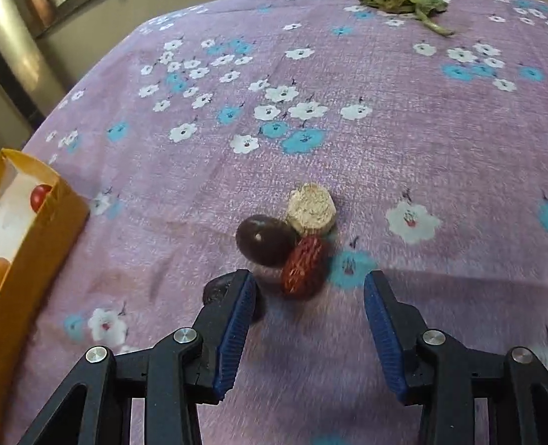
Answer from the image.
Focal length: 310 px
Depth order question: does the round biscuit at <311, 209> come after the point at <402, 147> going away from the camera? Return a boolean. false
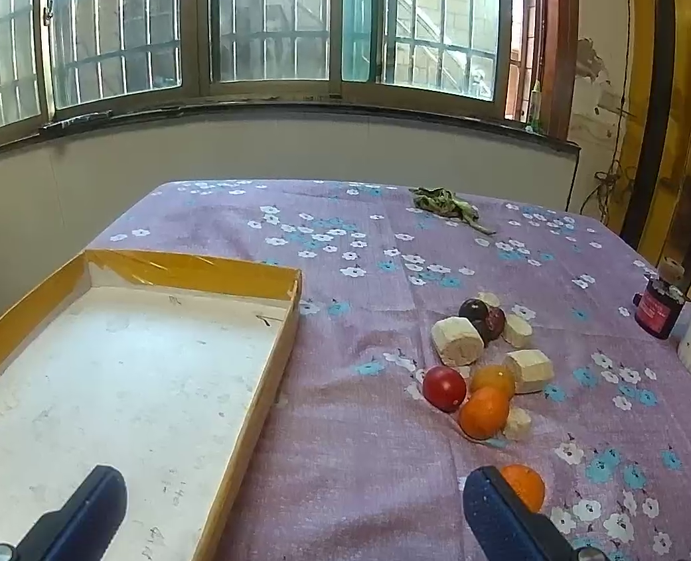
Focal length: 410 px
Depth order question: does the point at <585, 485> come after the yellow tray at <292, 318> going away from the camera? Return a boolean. false
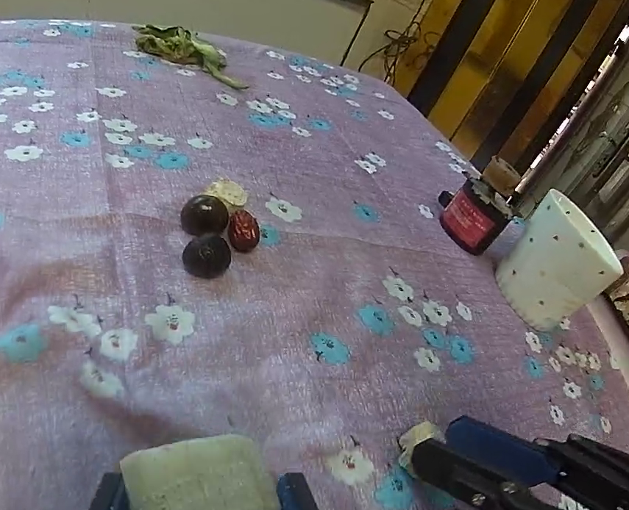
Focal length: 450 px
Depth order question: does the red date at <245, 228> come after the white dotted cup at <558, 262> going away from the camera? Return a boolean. false
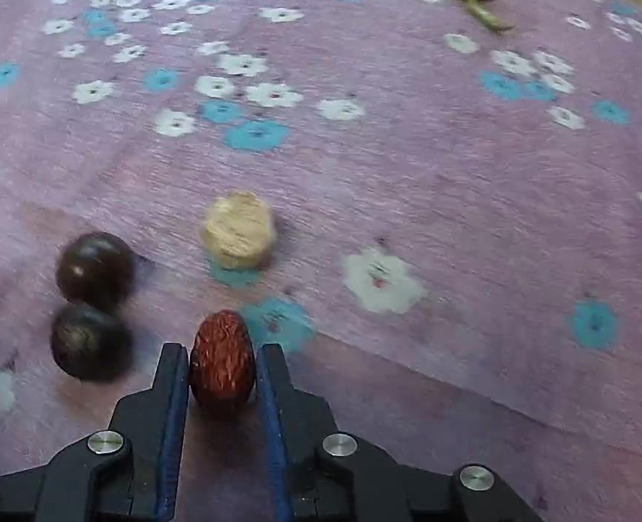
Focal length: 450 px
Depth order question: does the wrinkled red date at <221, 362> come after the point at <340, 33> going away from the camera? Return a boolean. false
